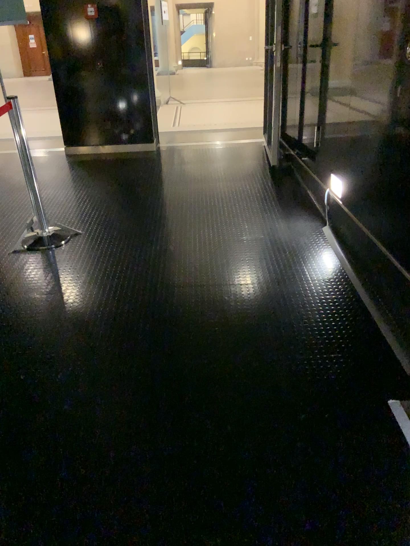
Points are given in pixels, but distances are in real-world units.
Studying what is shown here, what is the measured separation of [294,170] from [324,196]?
0.94 meters

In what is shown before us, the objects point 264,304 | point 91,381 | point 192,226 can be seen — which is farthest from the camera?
point 192,226

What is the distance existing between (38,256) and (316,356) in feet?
6.61

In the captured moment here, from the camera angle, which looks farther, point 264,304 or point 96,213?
point 96,213

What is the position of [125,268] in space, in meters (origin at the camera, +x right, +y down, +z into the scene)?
(-0.51, 0.01, 2.97)

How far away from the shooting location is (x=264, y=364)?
2.12 metres

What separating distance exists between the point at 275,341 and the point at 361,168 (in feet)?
4.56

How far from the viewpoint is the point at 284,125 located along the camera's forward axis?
4184 mm

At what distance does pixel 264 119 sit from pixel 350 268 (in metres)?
2.13

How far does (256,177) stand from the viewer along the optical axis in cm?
434

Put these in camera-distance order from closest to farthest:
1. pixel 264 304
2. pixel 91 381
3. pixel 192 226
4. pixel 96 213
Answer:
pixel 91 381 → pixel 264 304 → pixel 192 226 → pixel 96 213

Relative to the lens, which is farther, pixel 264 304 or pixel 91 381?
pixel 264 304

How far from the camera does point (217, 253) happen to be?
3074 mm

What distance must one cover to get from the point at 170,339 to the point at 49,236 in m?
1.53

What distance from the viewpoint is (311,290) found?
8.71 feet

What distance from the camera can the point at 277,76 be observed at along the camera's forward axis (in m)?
4.07

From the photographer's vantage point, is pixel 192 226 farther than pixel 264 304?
Yes

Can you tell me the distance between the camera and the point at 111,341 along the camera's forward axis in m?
2.31

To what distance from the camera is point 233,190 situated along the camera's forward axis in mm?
4090

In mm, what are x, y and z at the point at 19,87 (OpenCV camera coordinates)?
(-1291, -1255, 3172)

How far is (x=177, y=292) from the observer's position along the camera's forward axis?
2.69 m

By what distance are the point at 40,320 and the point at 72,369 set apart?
49 cm

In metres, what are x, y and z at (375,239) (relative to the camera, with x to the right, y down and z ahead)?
(1.00, -0.16, 2.64)
